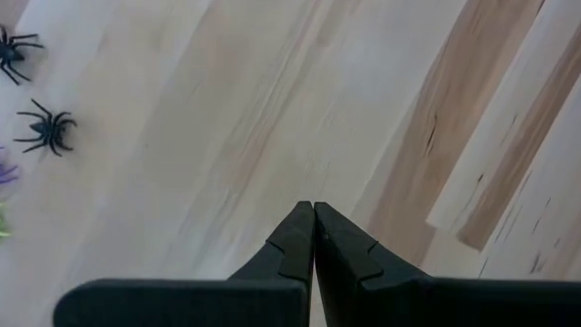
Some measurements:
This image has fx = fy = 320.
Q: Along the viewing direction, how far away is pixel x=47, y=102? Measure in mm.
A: ~178 millimeters.
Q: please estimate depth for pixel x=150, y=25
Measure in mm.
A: ~181 millimeters.
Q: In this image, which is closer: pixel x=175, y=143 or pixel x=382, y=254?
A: Pixel x=382, y=254.
